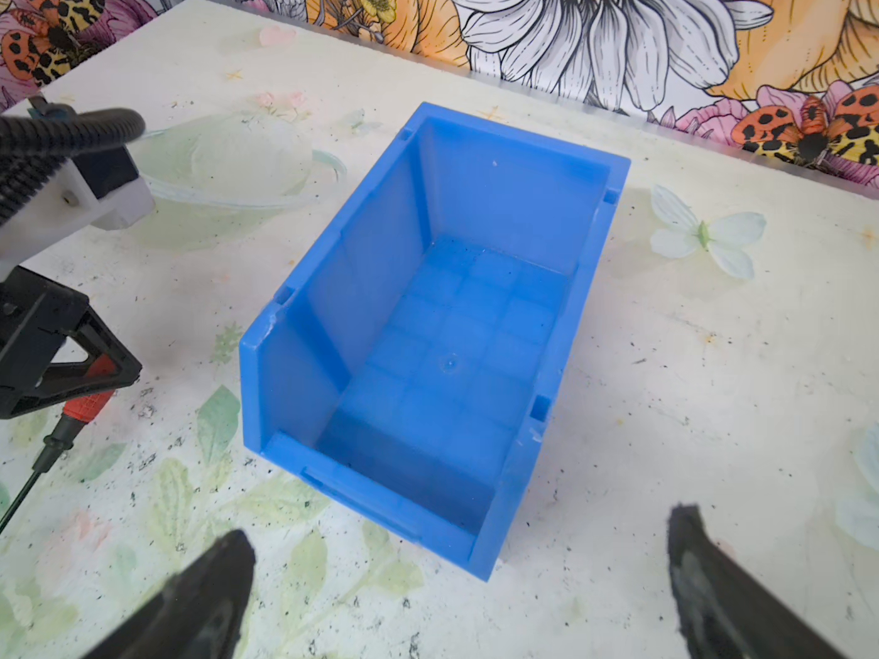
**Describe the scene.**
An empty blue plastic bin sits on a pale surface with faded leaf and butterfly prints. On the left, a black gripper holds a thin red and black item. A colourful floral pattern runs along the back.

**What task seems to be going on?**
A robot arm seems to be moving a thin red and black item, probably to put it in the blue bin.

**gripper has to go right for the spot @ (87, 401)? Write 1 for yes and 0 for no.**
0

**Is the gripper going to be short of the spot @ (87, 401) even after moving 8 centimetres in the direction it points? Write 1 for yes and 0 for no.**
1

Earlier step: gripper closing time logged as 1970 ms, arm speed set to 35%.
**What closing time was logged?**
1970 ms

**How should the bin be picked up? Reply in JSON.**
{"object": "bin", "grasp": "pinch one side wall at the rim", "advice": "lift slowly and keep it level"}

